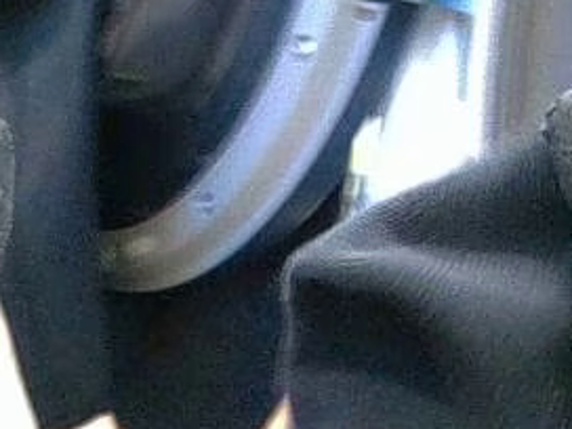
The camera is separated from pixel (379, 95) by 34.6 centimeters.
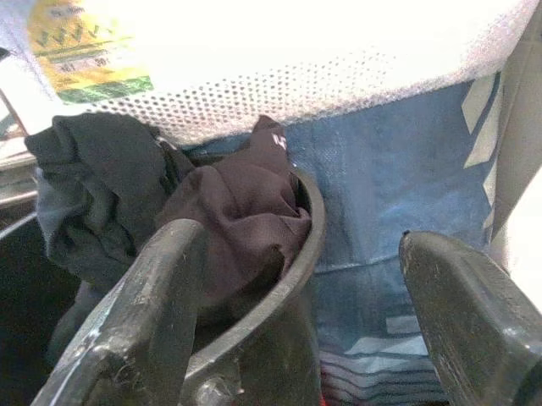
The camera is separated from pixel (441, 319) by 7.9 centimeters.
